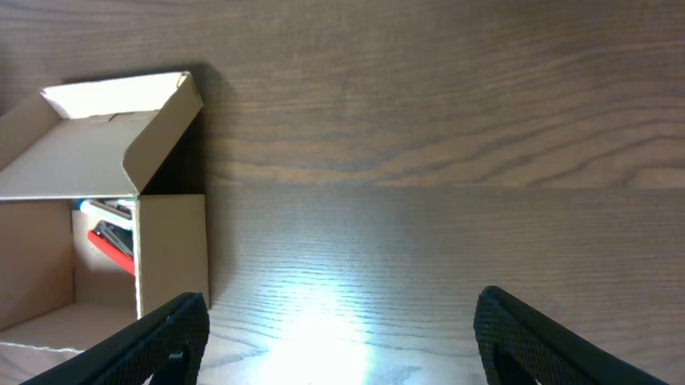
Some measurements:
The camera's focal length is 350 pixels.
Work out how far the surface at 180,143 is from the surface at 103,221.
5.2 inches
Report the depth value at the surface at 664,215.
11.5 inches
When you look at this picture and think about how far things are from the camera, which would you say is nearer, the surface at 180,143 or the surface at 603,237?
The surface at 603,237
